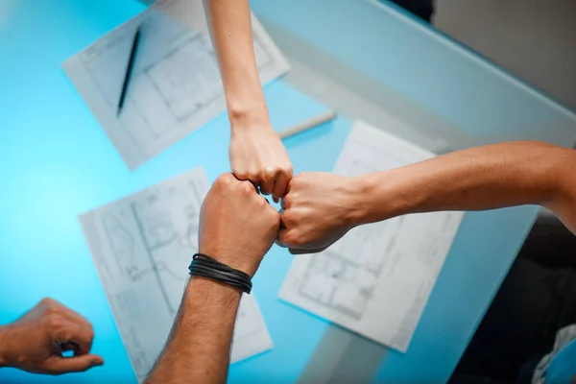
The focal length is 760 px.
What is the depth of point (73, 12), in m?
1.088
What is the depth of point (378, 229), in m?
1.068
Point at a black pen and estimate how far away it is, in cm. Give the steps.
Location: (129, 71)
Edges: (117, 115), (139, 26)
Apparent size = sqrt((139 - 117)**2 + (115 - 26)**2) = 92 px
Physical size ~ 13.1 cm
Depth = focal length * physical size / apparent size = 760 * 13.1 / 92 = 108.2 cm
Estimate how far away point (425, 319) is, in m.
1.062
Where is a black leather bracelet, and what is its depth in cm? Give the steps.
Location: (219, 272)
Edges: (192, 261), (251, 284)
Apparent size = sqrt((251 - 192)**2 + (284 - 261)**2) = 63 px
Physical size ~ 7.2 cm
Depth = focal length * physical size / apparent size = 760 * 7.2 / 63 = 86.9 cm
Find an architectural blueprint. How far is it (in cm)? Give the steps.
Location: (375, 254)
Edges: (360, 333), (398, 139)
Apparent size = sqrt((398 - 360)**2 + (333 - 139)**2) = 198 px
Physical size ~ 27.6 cm
Depth = focal length * physical size / apparent size = 760 * 27.6 / 198 = 105.9 cm
